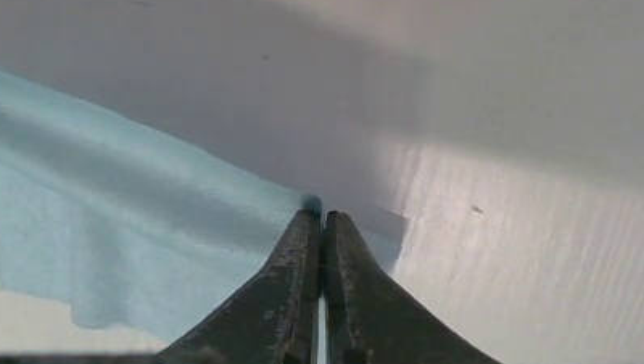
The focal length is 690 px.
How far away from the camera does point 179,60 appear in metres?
0.179

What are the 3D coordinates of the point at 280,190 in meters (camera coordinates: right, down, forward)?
(-0.011, 0.002, 0.182)

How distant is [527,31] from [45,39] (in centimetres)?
12.5

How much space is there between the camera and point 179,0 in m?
0.172

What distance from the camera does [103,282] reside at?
0.696 ft

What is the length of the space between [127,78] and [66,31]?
2.0cm

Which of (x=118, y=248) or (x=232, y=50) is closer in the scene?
(x=232, y=50)

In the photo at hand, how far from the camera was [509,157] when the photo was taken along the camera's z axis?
16.9cm

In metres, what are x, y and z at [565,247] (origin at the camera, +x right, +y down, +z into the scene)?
(0.061, 0.016, 0.174)

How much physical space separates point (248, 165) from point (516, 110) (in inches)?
2.78

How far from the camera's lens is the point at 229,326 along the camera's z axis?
3.41 inches

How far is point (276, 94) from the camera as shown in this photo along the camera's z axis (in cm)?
17.6

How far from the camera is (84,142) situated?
17.2cm

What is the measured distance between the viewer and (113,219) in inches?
7.68

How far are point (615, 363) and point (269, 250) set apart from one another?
0.316 ft

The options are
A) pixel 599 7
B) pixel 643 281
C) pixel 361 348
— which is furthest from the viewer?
pixel 643 281

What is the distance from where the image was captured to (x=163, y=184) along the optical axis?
176mm

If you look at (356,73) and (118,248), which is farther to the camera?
(118,248)

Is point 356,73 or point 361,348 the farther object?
point 356,73

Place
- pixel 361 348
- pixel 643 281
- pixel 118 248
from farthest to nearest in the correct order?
pixel 118 248, pixel 643 281, pixel 361 348

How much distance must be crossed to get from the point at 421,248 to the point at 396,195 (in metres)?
0.016

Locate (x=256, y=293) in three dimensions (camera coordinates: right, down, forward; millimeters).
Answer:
(-9, 15, 98)

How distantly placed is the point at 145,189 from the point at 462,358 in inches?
4.73
